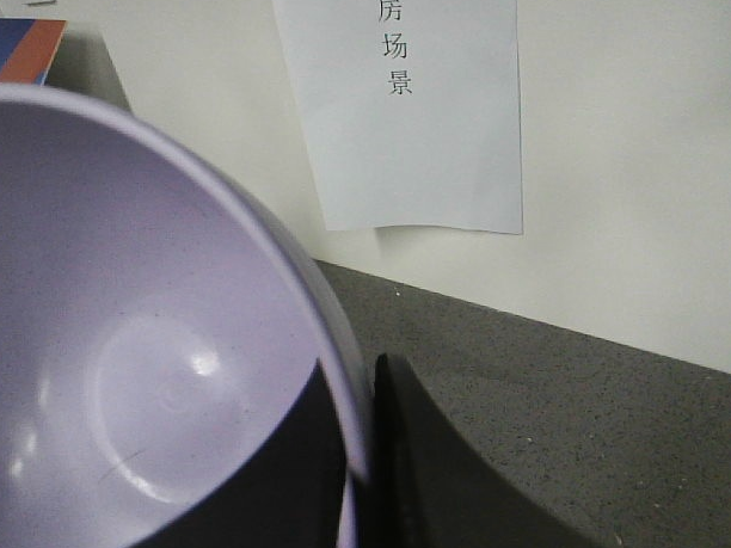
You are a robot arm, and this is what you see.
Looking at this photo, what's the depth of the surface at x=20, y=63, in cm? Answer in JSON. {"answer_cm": 78.6}
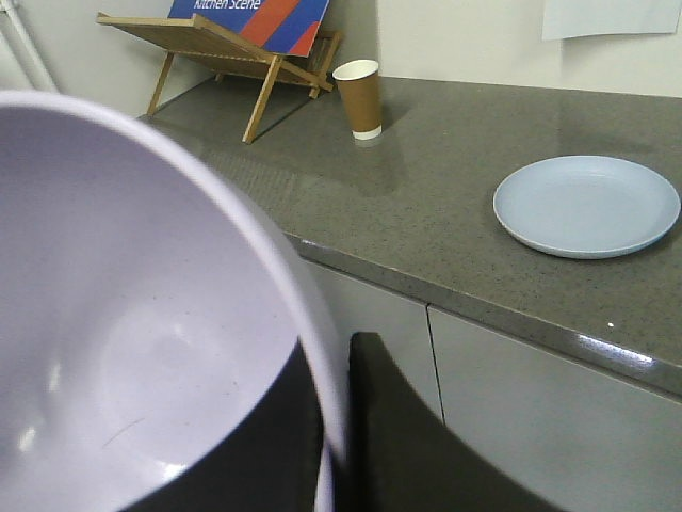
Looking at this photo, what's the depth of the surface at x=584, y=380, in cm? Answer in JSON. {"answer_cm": 62.6}
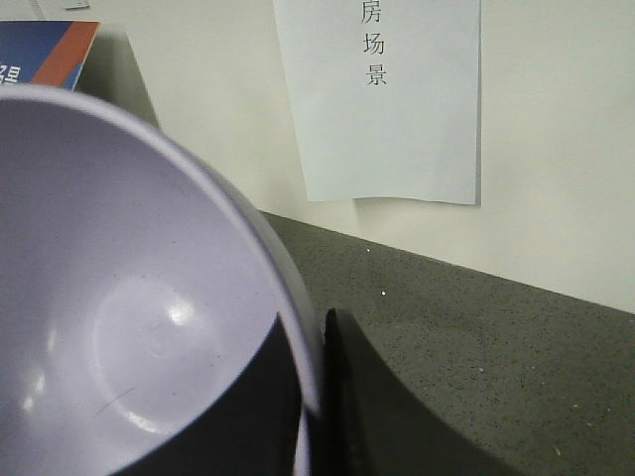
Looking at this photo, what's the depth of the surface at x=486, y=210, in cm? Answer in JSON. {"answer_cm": 57.9}
